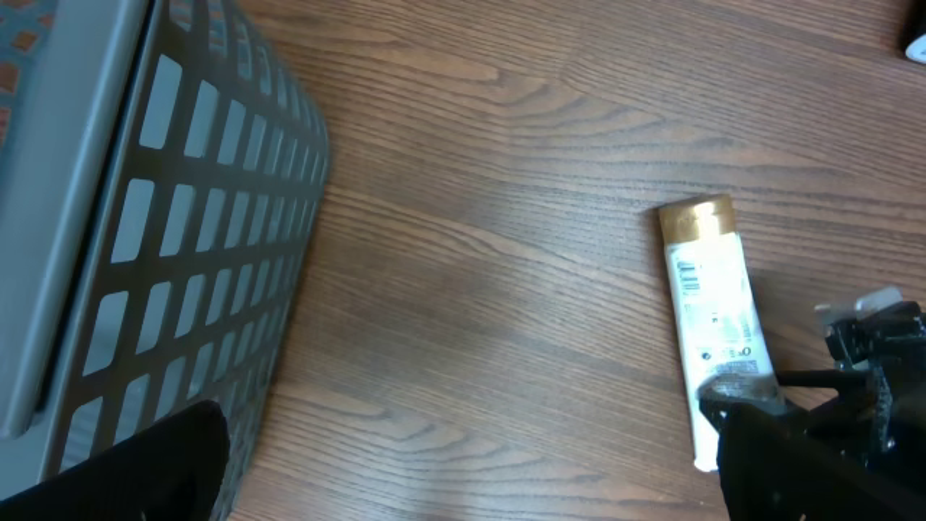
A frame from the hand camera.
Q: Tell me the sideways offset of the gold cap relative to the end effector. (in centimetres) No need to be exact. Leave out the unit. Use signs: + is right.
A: 16
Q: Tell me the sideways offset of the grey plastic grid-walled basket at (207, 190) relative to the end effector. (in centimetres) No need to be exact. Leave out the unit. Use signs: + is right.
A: -10
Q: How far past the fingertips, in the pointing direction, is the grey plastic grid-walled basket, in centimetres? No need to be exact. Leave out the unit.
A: 10
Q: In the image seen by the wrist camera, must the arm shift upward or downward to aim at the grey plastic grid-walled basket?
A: up
